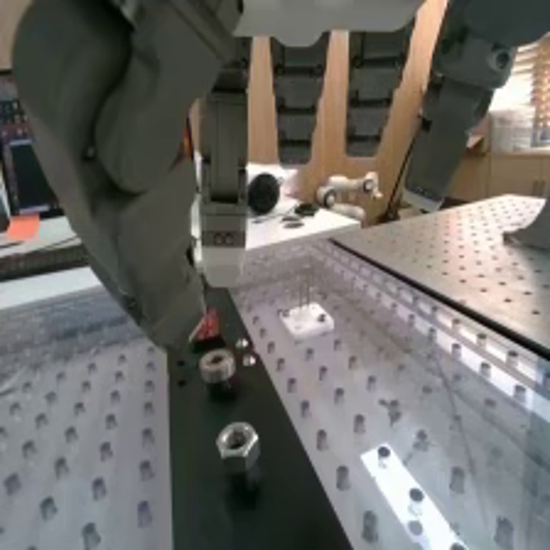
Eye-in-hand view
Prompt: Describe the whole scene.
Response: A grey robotic hand with several jointed fingers reaches over a work surface covered in rows of holes. Metal nuts stand along a dark strip beneath it, and a small white block with thin pins sits nearby. In the background there are wood-toned panels, a screen on the left and a white jointed device on a table.

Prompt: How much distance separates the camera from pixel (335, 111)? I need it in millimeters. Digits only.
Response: 2860

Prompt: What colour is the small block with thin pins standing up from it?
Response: White

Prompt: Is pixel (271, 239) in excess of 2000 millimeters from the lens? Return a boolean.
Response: false

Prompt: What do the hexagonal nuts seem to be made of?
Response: They seem to be made of shiny, silvery metal.

